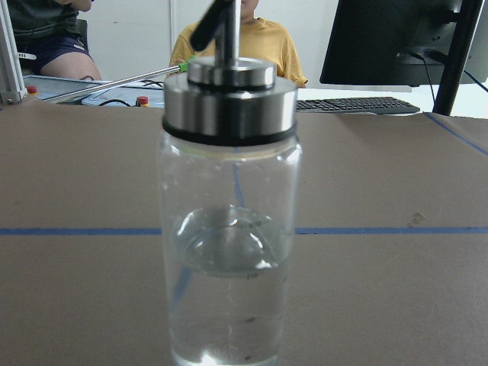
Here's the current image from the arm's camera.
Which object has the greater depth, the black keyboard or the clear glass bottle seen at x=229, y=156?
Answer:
The black keyboard
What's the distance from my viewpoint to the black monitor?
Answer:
About 0.79 meters
